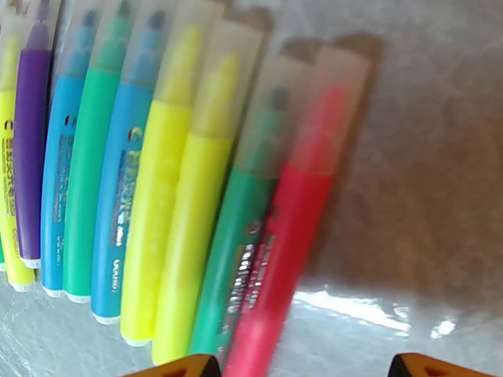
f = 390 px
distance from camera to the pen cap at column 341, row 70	0.12m.
